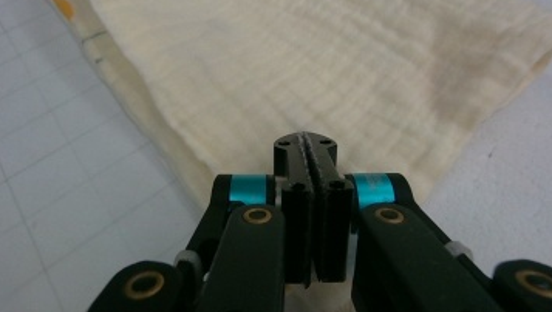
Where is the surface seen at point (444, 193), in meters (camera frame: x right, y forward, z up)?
(0.058, 0.116, -0.013)

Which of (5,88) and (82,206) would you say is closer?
(82,206)

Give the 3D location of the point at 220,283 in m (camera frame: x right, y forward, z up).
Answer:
(-0.008, 0.051, -0.019)

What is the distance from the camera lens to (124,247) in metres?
0.108

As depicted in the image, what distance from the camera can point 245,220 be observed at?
6.6 centimetres

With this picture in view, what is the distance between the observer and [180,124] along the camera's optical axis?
0.128 metres

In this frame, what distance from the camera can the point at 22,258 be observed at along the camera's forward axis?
0.106 metres

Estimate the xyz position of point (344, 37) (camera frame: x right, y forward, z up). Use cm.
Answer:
(3.0, 15.0, 5.3)

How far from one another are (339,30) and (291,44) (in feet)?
0.079

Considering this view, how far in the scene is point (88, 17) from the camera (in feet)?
0.514

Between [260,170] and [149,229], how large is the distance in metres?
0.043

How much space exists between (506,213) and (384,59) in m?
0.073

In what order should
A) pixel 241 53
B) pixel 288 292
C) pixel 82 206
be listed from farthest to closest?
1. pixel 241 53
2. pixel 82 206
3. pixel 288 292

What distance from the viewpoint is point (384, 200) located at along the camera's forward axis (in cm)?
7.8

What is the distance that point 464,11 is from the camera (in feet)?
0.474

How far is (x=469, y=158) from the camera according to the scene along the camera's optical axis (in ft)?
0.403

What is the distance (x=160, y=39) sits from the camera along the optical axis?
14.2cm

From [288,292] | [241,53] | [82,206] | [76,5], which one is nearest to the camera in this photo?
[288,292]

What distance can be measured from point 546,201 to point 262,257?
111 millimetres

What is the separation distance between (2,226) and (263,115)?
0.317 feet

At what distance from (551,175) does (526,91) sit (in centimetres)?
3.7

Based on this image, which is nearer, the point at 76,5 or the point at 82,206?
the point at 82,206
